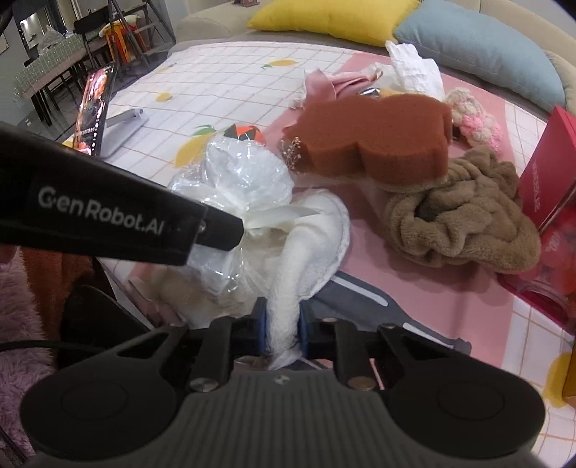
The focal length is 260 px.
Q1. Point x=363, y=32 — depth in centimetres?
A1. 43.1 cm

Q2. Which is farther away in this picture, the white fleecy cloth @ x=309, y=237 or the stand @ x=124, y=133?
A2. the stand

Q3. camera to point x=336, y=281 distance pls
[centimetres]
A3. 17.2 cm

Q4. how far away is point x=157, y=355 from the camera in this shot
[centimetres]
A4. 6.5 cm

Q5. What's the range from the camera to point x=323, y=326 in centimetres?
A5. 9.5 cm

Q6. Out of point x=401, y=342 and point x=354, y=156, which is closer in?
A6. point x=401, y=342

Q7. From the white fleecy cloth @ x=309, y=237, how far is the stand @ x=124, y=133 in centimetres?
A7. 35.0 cm

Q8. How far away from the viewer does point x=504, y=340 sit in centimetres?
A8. 13.4 cm

